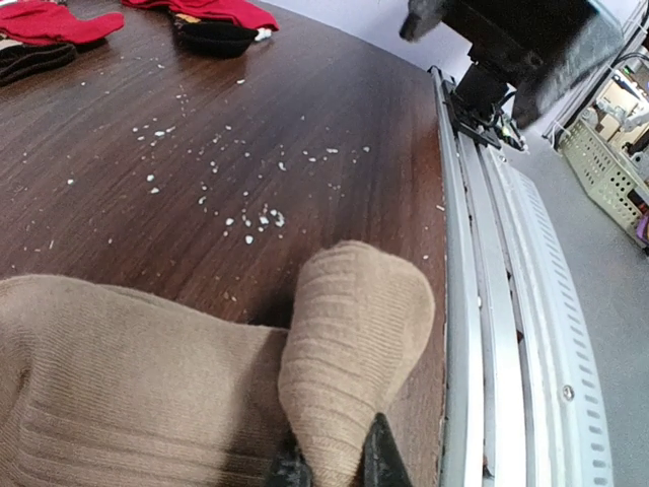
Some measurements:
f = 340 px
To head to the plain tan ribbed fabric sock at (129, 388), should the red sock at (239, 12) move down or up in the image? down
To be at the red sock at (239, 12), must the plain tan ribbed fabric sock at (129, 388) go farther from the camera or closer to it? farther
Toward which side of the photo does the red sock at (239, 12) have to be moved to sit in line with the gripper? right
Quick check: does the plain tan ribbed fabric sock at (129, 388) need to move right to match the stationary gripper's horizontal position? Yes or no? yes
